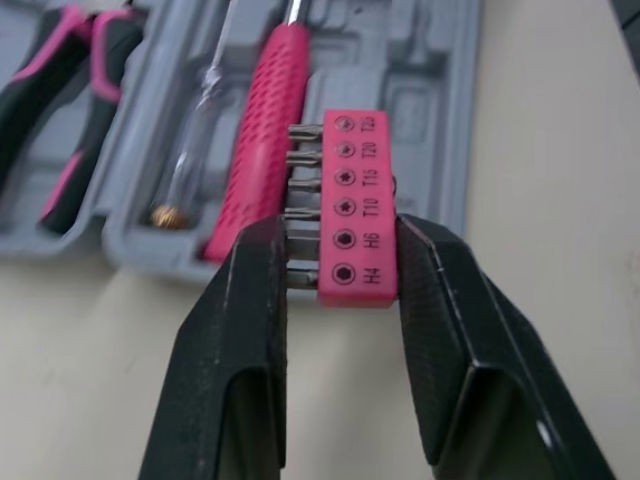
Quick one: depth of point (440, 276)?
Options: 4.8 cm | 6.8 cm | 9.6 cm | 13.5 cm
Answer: 6.8 cm
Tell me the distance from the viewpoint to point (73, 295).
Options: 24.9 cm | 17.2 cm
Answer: 17.2 cm
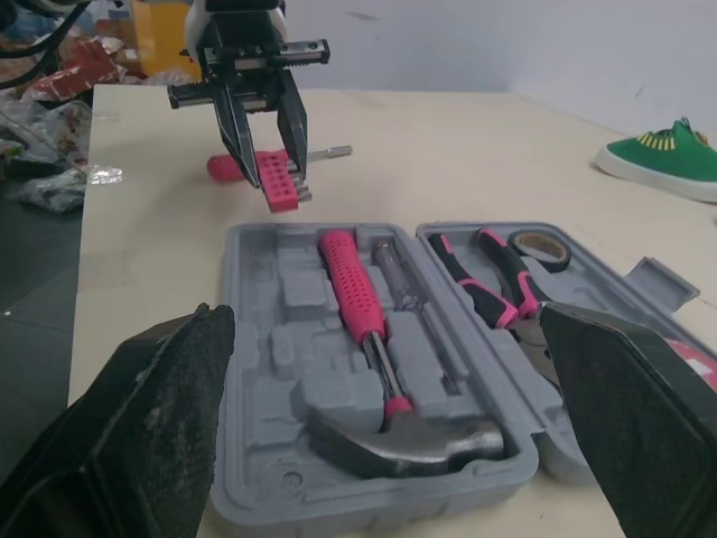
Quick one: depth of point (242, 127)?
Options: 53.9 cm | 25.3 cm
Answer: 25.3 cm
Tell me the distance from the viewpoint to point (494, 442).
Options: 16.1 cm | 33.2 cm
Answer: 16.1 cm
